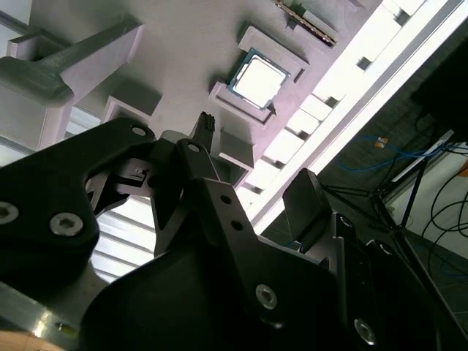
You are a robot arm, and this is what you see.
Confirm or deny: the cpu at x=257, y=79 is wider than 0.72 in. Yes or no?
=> Yes
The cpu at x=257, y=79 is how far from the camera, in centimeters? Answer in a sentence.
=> In this image, the depth of the cpu at x=257, y=79 is roughly 22.9 cm.
